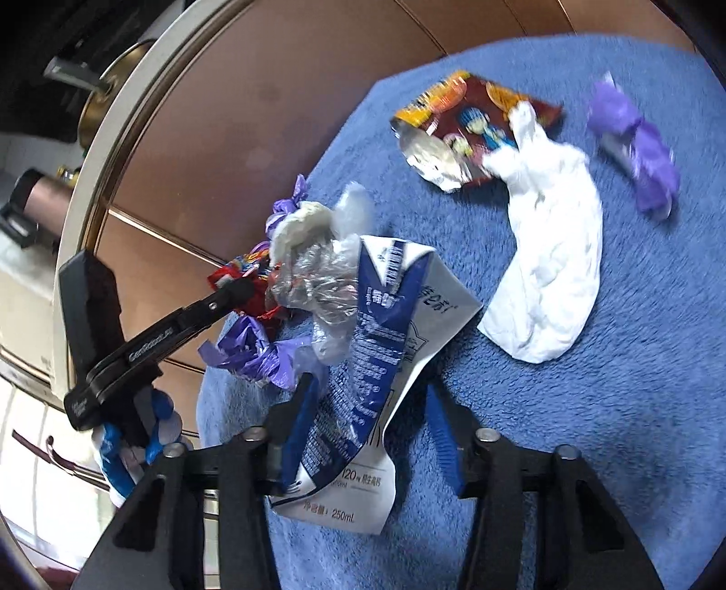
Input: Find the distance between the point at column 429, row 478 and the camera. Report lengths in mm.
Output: 99 millimeters from the camera.
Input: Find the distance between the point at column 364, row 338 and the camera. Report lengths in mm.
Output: 101 millimeters from the camera.
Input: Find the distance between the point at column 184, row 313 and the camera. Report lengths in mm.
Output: 152 millimeters from the camera.
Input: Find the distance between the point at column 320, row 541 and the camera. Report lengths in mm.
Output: 118 millimeters from the camera.
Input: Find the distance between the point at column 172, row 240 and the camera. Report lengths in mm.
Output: 360 millimeters from the camera.
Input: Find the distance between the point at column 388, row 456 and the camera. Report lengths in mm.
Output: 117 millimeters from the camera.
